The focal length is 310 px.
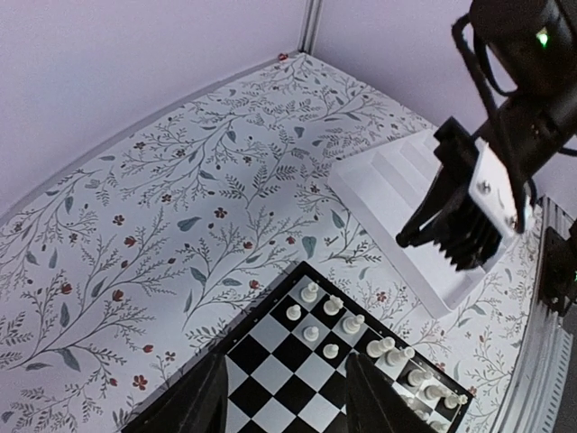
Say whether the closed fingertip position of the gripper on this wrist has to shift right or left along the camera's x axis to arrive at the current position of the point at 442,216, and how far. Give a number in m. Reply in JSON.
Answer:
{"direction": "right", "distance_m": 0.085}

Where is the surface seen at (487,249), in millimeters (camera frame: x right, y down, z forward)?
(107, 20, 139)

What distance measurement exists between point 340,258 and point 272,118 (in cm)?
28.6

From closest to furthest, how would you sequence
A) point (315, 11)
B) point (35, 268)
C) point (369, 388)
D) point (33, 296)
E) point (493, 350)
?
point (369, 388) → point (33, 296) → point (35, 268) → point (493, 350) → point (315, 11)

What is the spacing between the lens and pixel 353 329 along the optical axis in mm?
310

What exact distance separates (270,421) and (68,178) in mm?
440

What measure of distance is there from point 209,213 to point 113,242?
136 mm

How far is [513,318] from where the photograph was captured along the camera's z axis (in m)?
0.36

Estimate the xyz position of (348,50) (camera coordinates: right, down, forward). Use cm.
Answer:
(16.0, -41.4, 70.6)

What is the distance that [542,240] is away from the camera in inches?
18.54

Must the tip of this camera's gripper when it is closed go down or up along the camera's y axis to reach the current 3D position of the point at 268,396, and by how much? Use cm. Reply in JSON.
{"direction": "down", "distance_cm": 13.0}

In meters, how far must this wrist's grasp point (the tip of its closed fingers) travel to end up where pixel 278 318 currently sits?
0.23

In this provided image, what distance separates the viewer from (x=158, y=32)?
0.42 meters

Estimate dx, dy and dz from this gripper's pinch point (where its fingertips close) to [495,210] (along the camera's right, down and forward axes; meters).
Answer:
(0.106, -0.053, 0.038)

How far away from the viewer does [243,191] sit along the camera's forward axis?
430 millimetres

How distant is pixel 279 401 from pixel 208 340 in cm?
10.0

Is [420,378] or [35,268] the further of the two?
[35,268]

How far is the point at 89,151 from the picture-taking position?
0.45 metres

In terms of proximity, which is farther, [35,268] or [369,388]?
[35,268]

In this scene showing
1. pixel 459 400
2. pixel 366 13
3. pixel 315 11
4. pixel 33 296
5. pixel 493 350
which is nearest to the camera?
pixel 459 400

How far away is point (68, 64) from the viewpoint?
12.78 inches

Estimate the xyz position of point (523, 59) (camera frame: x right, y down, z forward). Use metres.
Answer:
(0.142, -0.091, 0.131)

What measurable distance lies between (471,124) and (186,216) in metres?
0.63

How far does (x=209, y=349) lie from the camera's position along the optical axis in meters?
0.30

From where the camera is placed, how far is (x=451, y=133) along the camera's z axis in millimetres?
191

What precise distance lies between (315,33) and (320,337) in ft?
2.44

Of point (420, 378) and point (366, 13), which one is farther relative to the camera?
point (366, 13)
